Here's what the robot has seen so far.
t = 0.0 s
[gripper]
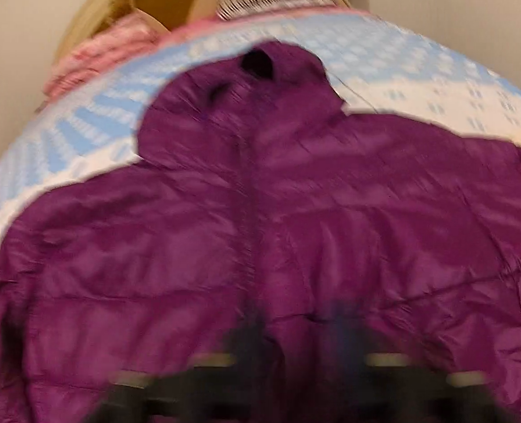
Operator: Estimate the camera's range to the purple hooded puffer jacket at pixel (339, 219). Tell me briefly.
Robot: About 16 centimetres from the camera.
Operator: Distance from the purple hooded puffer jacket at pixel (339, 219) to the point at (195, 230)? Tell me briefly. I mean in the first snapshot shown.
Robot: Estimated: 9 centimetres.
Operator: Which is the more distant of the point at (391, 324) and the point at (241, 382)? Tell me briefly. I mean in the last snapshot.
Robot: The point at (391, 324) is the more distant one.
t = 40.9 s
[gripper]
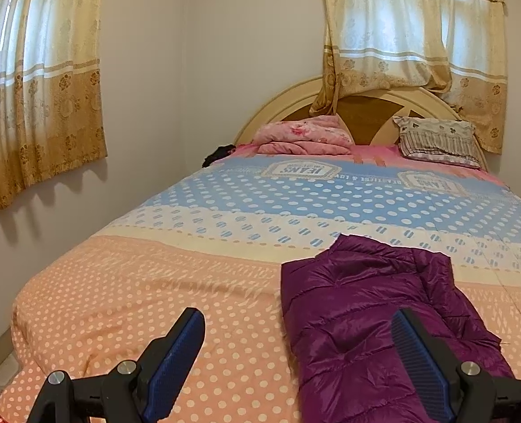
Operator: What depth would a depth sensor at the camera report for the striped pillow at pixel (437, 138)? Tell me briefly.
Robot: Looks like 140 centimetres.
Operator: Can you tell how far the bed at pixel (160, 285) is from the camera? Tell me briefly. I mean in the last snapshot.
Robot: Roughly 47 centimetres.
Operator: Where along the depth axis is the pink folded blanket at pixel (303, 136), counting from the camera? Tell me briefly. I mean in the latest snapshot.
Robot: I'd say 148 centimetres.
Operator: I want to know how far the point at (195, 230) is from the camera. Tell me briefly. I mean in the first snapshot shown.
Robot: Roughly 17 centimetres.
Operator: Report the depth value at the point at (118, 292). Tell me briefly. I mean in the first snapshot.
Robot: Depth: 15 centimetres.
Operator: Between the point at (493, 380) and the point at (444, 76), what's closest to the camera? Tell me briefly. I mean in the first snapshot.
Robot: It's the point at (493, 380).
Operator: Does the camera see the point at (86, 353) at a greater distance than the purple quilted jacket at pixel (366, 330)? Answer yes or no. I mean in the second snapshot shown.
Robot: Yes
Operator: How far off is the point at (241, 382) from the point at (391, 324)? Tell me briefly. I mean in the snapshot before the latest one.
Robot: About 8 centimetres, straight-line.
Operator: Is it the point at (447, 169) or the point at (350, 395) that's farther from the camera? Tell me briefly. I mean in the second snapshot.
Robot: The point at (447, 169) is farther.
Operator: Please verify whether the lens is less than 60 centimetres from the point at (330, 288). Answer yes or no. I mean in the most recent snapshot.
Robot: Yes
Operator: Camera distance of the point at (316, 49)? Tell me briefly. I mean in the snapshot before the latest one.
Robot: I'd estimate 47 centimetres.
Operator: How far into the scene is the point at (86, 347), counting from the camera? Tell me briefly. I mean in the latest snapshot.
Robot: 32 centimetres.
